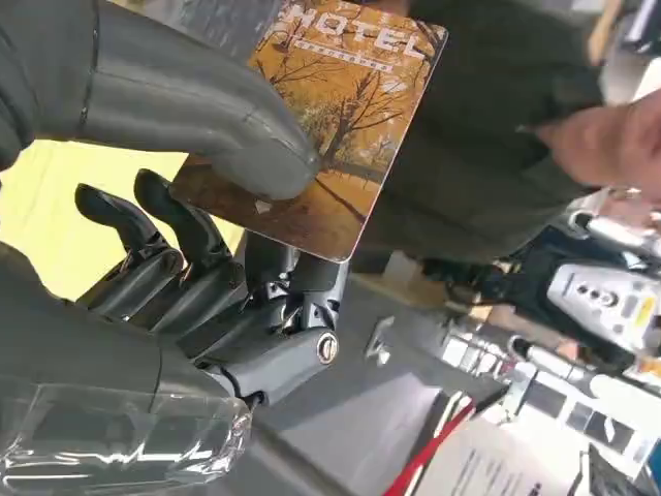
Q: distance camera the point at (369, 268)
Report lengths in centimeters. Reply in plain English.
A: In camera coordinates, the point at (369, 268) has a depth of 289.1 cm.
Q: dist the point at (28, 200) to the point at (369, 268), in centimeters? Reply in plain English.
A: The point at (28, 200) and the point at (369, 268) sit about 257.8 cm from each other.
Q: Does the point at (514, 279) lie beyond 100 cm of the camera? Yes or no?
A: yes
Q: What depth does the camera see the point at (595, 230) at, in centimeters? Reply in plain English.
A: The z-distance from the camera to the point at (595, 230) is 188.0 cm.
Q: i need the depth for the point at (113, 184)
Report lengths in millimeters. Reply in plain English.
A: The point at (113, 184) appears at a camera distance of 429 mm.
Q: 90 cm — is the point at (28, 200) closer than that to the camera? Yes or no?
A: yes
